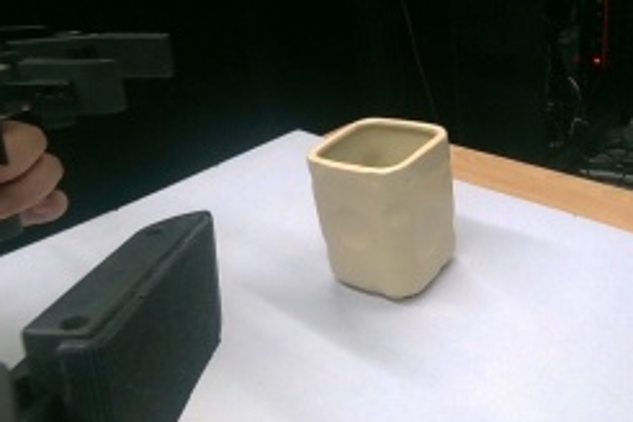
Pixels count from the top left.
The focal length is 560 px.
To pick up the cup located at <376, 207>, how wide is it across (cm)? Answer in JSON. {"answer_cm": 9.3}
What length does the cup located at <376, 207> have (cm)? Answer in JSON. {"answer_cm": 13.6}
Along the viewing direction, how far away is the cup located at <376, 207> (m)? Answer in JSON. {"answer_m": 0.363}
